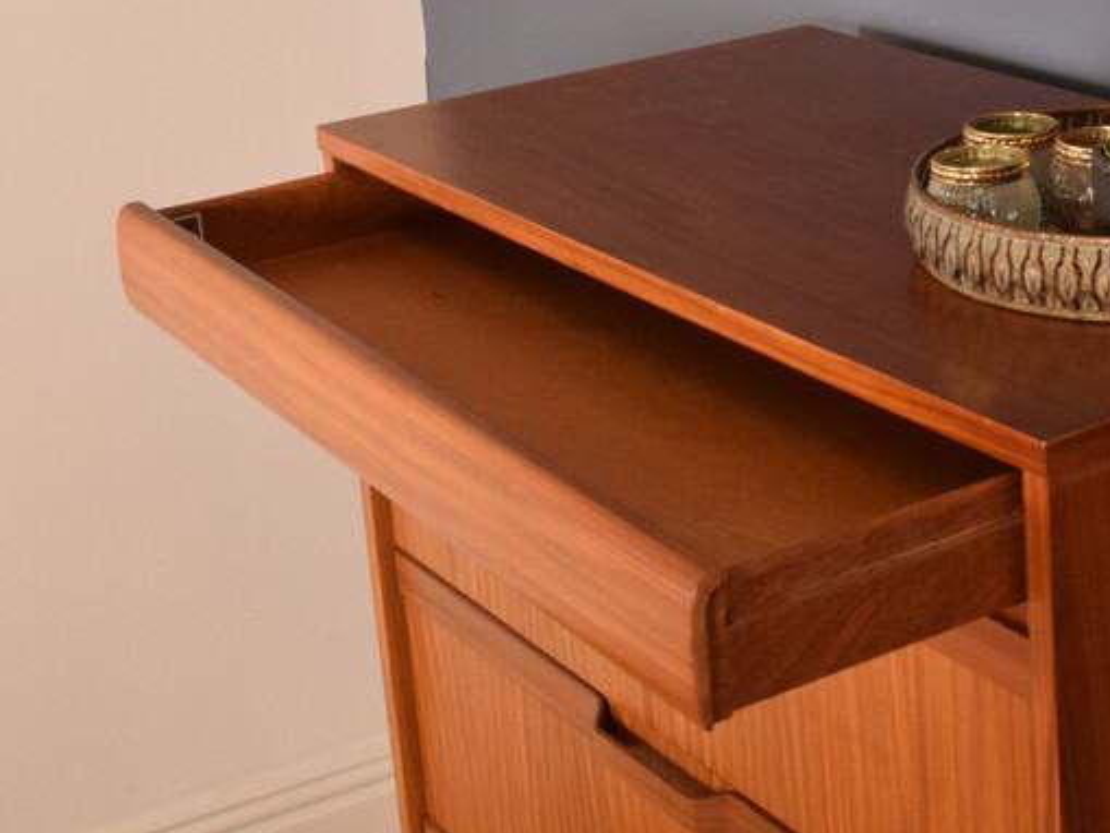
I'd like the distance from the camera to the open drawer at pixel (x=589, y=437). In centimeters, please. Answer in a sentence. The z-distance from the camera to the open drawer at pixel (x=589, y=437) is 198.7 centimeters.
